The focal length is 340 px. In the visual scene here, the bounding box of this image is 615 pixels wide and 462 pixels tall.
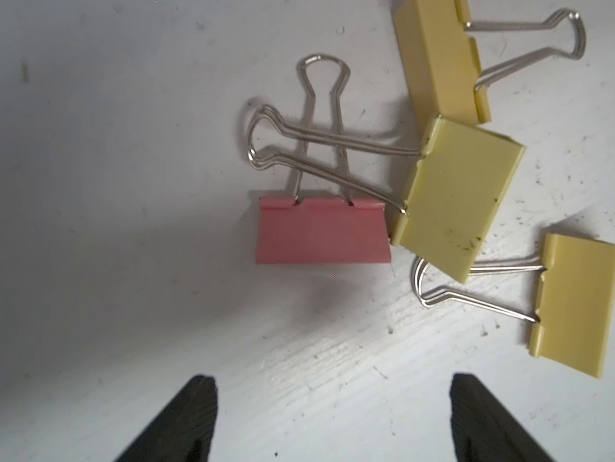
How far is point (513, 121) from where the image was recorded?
0.137 meters

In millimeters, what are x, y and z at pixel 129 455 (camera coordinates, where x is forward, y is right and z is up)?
(74, -34, -41)

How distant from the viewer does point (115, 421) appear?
0.158 meters

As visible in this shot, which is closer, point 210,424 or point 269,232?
point 210,424

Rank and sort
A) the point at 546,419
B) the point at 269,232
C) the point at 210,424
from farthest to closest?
1. the point at 546,419
2. the point at 269,232
3. the point at 210,424

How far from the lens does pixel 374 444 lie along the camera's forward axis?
6.21 inches

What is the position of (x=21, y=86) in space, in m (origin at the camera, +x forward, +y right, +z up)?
(0.139, -0.112, 0.054)

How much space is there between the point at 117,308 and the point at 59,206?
45 mm

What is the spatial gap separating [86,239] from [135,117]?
51 mm

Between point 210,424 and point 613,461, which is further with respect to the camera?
point 613,461

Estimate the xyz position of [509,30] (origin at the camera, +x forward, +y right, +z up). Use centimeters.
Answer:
(13.1, 8.7, 8.0)

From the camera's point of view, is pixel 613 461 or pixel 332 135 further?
pixel 613 461

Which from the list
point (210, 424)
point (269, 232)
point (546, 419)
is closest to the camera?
point (210, 424)

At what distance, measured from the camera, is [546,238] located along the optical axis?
0.140 m

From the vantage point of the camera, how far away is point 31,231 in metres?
0.147

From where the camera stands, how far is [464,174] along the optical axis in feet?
0.374

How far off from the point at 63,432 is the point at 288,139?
14.8 centimetres

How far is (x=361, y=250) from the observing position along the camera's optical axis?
128 millimetres

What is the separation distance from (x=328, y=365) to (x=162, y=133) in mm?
115

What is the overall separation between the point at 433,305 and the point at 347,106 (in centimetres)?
8.8

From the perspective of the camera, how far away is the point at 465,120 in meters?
0.122

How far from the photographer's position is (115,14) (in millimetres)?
134

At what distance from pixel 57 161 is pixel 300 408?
0.139m
